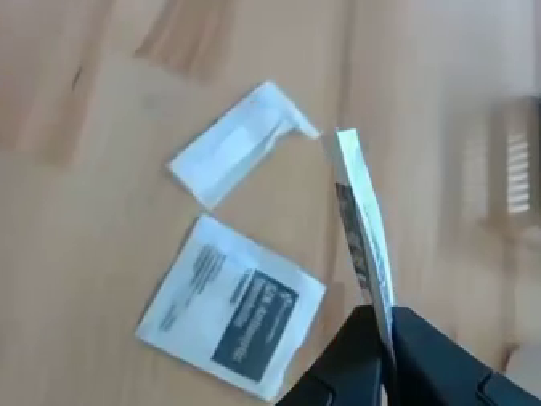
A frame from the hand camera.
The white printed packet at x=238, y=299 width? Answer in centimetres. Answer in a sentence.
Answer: The white printed packet at x=238, y=299 measures 5.6 centimetres across.
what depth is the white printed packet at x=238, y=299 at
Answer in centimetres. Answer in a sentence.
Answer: The white printed packet at x=238, y=299 has a depth from the camera of 19.0 centimetres.
